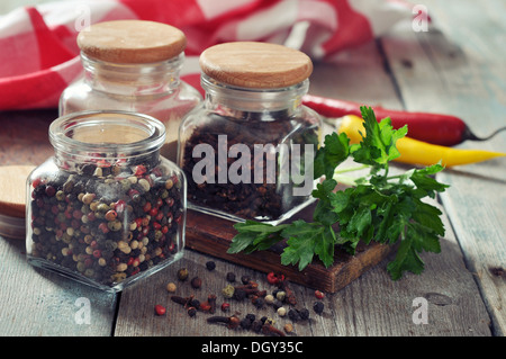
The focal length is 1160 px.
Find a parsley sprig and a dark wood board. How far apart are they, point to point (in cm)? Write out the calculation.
Parsley sprig: at (359, 206), depth ~ 57.5 cm
Dark wood board: at (271, 260), depth ~ 58.3 cm
Difference in the image plane ~ 5.1 cm
Depth difference = 58.3 - 57.5 = 0.8 cm
Distance = sqrt(difference in the image plane**2 + depth difference**2) = sqrt(5.1**2 + 0.8**2) = 5.2 cm
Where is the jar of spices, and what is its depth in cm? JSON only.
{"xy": [250, 134], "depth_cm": 59.1}
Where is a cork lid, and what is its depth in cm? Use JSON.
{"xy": [255, 64], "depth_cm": 58.9}
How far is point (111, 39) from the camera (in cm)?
62.4
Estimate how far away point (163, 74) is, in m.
0.63
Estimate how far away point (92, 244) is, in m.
0.55
